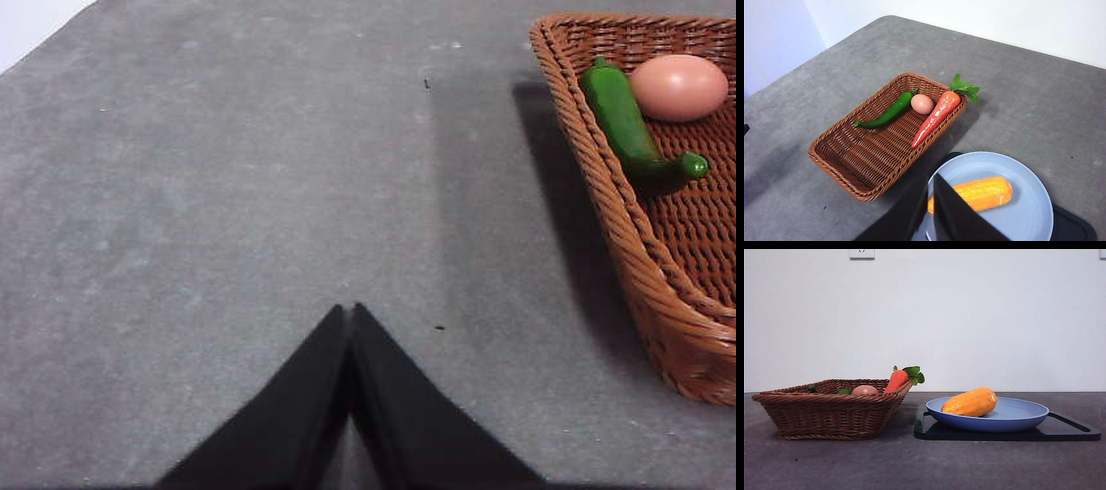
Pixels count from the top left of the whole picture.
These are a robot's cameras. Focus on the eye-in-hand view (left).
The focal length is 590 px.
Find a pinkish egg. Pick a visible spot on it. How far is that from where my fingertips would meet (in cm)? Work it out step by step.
Where the fingertips would meet: at (354, 320), depth ~ 12.3 cm
Pinkish egg: at (679, 86), depth ~ 36.8 cm
Ahead = object depth - fingertip depth = 36.8 - 12.3 = 24.5 cm
Right of the fingertips ~ 20.3 cm
Down from the fingertips ~ -8.6 cm
Total distance = sqrt(ahead**2 + right**2 + down**2) = sqrt(24.5**2 + 20.3**2 + (-8.6)**2) = 33.0 cm
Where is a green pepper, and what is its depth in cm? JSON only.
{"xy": [620, 119], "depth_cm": 34.5}
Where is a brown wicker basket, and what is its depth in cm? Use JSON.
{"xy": [653, 257], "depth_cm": 21.4}
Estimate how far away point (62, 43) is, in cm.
53.8
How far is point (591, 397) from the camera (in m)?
0.24
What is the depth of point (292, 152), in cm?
38.7
